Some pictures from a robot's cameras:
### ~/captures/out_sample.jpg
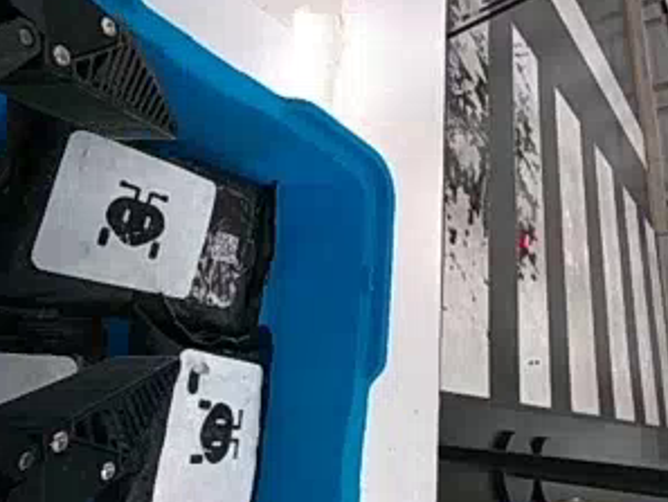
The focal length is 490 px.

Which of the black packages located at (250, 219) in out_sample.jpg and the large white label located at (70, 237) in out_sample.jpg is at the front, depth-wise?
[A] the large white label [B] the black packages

[A] the large white label

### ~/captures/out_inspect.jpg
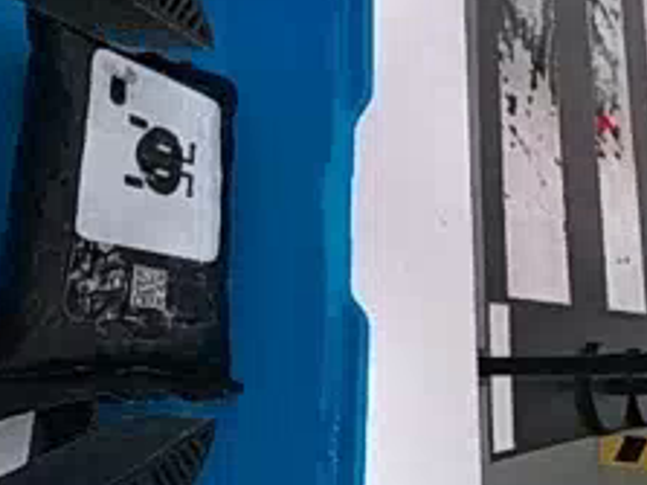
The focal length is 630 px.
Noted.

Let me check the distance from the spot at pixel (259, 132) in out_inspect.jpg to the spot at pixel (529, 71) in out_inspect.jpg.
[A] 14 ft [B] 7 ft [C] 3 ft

[B] 7 ft

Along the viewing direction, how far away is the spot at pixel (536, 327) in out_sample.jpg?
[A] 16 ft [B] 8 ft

[B] 8 ft

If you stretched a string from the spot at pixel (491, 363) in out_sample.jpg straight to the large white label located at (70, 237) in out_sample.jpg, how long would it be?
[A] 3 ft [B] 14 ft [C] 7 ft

[C] 7 ft

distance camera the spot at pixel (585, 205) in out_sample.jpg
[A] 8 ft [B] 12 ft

[B] 12 ft

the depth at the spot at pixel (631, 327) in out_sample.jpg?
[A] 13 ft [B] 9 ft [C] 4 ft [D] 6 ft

[A] 13 ft

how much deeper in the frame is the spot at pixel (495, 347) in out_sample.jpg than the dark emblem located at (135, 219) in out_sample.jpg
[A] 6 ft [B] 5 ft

[A] 6 ft

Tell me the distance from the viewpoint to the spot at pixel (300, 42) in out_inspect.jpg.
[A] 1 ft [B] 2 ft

[A] 1 ft

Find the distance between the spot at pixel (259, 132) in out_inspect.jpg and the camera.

1 ft.

